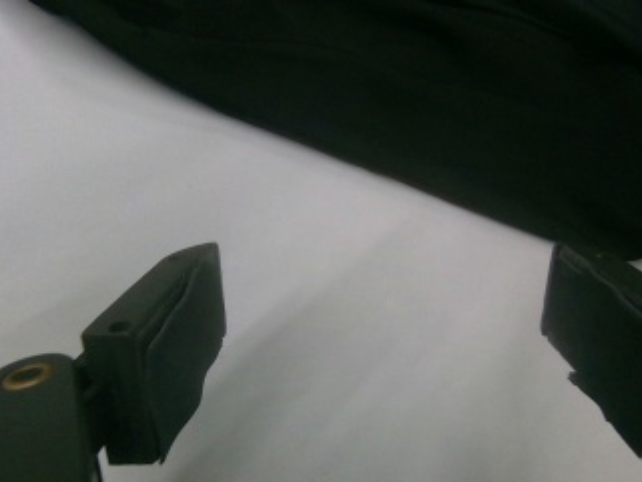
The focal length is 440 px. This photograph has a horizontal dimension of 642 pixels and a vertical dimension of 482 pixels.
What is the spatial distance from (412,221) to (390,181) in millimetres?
19

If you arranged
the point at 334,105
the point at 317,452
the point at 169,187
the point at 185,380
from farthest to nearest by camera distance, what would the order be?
1. the point at 334,105
2. the point at 169,187
3. the point at 317,452
4. the point at 185,380

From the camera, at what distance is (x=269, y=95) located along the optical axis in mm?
176

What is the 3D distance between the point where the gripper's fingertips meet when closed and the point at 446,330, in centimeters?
4.5

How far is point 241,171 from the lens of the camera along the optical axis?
16.1 centimetres

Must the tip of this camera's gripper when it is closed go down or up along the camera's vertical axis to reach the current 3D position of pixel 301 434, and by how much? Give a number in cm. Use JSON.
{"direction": "down", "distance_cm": 4.6}

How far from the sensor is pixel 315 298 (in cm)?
14.0

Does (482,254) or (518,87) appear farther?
(518,87)

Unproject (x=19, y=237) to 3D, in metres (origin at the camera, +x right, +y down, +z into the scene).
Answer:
(-0.092, -0.001, 0.136)

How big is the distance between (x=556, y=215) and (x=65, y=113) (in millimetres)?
193

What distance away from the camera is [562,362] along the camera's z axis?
0.14 m

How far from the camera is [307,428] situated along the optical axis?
0.392 feet

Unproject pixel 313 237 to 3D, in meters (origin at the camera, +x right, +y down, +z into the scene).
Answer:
(-0.002, -0.001, 0.151)

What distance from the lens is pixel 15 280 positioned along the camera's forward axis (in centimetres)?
12.9

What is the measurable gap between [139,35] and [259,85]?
0.178ft

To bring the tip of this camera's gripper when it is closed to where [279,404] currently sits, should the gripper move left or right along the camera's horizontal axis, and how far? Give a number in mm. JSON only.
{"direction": "left", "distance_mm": 27}

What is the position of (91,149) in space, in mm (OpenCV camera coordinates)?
(-81, -32, 157)

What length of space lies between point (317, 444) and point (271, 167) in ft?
0.32

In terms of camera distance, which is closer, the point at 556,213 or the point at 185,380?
the point at 185,380

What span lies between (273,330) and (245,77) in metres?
0.10

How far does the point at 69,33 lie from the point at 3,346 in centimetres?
13.4

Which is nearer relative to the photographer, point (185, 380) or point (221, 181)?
point (185, 380)

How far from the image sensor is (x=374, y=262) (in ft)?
0.49

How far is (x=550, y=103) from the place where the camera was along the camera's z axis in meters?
0.20

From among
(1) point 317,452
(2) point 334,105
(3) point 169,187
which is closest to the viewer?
(1) point 317,452

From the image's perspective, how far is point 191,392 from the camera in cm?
8.1

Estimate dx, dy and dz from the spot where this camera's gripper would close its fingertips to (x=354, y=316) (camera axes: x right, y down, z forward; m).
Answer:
(-0.005, 0.018, 0.027)
